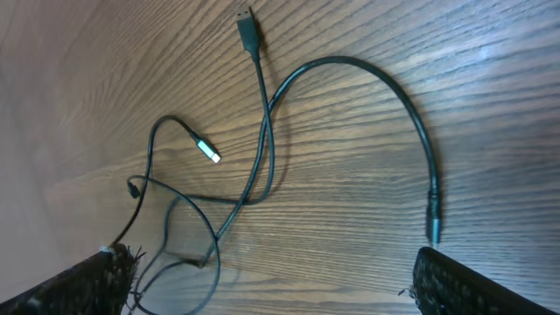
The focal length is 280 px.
Question: Find the depth of pixel 377,86.
A) 18.8 centimetres
B) 13.4 centimetres
C) 9.6 centimetres
Answer: A)

Question: Need depth of pixel 454,203 from the camera.
A) 17.5 centimetres
B) 35.0 centimetres
Answer: A)

Question: How far would I have to move to get from pixel 142,294 to pixel 91,148 in a straight line?
A) 85.7 centimetres
B) 48.9 centimetres
C) 27.9 centimetres
D) 150.2 centimetres
Answer: C)

Question: how far is pixel 472,75 from pixel 126,73 in real life
A) 10.1 centimetres
B) 38.6 centimetres
C) 19.8 centimetres
D) 75.3 centimetres
Answer: B)

Question: Which of the two, pixel 91,148 or pixel 472,75, is further from the camera?
A) pixel 472,75
B) pixel 91,148
Answer: B)

